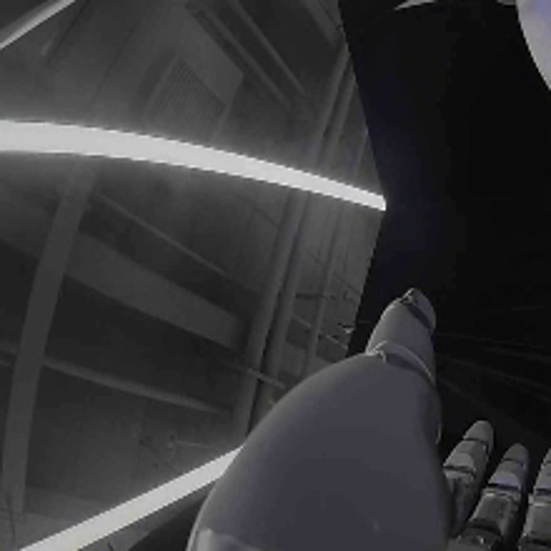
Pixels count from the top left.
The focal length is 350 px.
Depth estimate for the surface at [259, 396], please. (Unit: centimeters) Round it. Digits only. 225
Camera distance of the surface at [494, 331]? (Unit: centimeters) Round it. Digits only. 99
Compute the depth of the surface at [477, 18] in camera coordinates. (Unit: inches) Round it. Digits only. 39
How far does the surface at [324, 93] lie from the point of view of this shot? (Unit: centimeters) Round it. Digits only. 305
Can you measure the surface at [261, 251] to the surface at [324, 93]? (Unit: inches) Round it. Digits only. 51
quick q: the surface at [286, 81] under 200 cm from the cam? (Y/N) N
